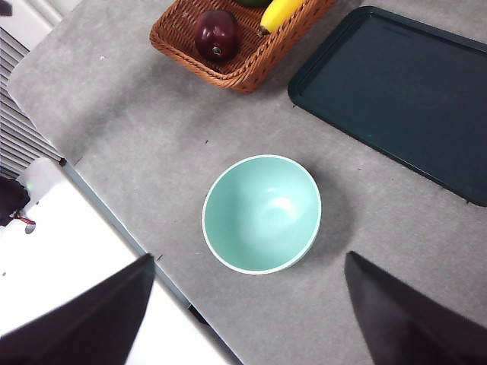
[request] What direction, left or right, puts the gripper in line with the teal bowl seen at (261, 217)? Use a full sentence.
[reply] With the gripper as reference, the teal bowl seen at (261, 217) sits to the right.
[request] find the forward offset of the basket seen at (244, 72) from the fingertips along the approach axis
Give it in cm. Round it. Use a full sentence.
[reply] The remaining forward travel before the fingers are even with the basket seen at (244, 72) is 31cm.
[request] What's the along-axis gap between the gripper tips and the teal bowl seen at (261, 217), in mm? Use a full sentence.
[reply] Along where the gripper points, the separation between its tips and the teal bowl seen at (261, 217) is 237mm.
